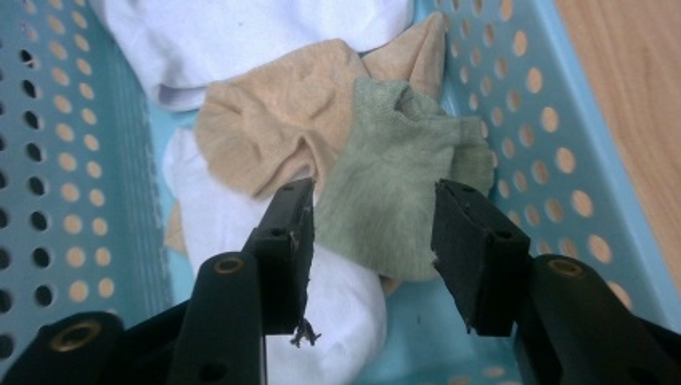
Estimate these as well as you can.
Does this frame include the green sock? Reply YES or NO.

YES

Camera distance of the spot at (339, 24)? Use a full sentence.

The distance from the camera to the spot at (339, 24) is 7.8 inches.

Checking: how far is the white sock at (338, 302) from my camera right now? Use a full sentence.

Seen from the camera, the white sock at (338, 302) lies at a depth of 6.1 inches.

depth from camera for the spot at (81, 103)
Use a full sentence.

The scene depth at the spot at (81, 103) is 7.0 inches.

